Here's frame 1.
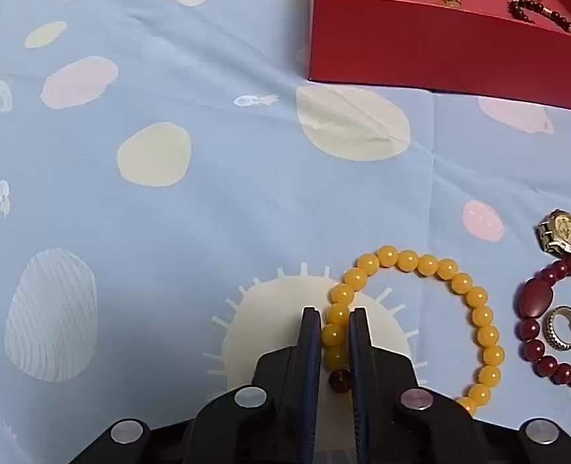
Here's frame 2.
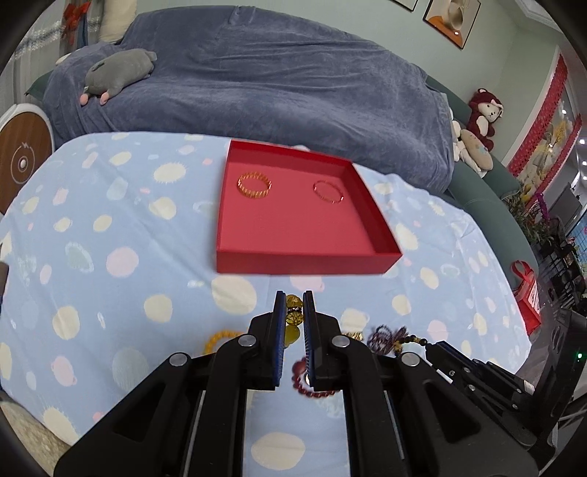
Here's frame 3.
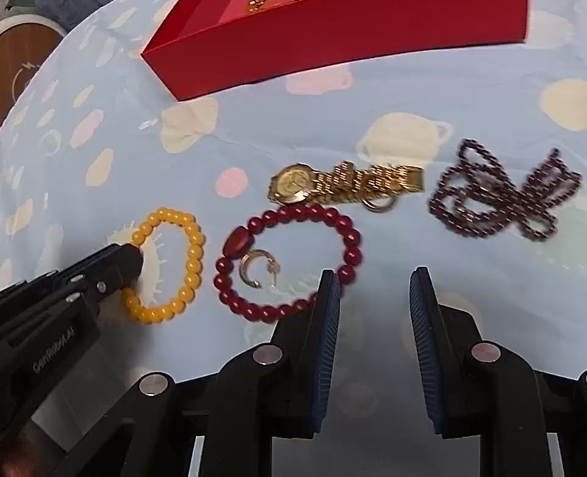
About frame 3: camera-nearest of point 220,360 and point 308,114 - point 220,360
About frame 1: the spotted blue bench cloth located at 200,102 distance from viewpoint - 179 mm
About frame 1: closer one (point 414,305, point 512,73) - point 414,305
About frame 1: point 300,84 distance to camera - 184 mm
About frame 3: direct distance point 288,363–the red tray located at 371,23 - 174 mm
